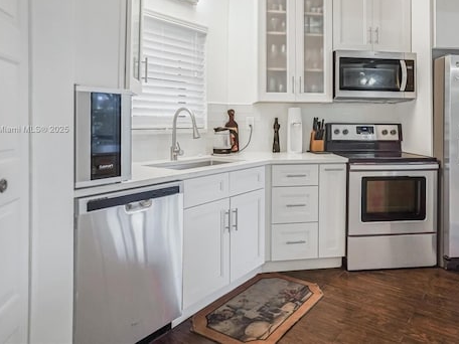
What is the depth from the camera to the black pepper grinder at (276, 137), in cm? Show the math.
Edges: (276, 117), (276, 152)
Real size across the view ≈ 34.1 cm
Apparent size = 152 − 117 = 35 px
Focal length ≈ 340 px
Distance from the camera = focal length × real size ÷ apparent size = 340 × 34.1 ÷ 35 = 331.3 cm
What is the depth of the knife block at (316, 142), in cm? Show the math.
Edges: (313, 130), (313, 152)
Real size across the view ≈ 21.1 cm
Apparent size = 152 − 130 = 22 px
Distance from the camera = focal length × real size ÷ apparent size = 340 × 21.1 ÷ 22 = 326.1 cm
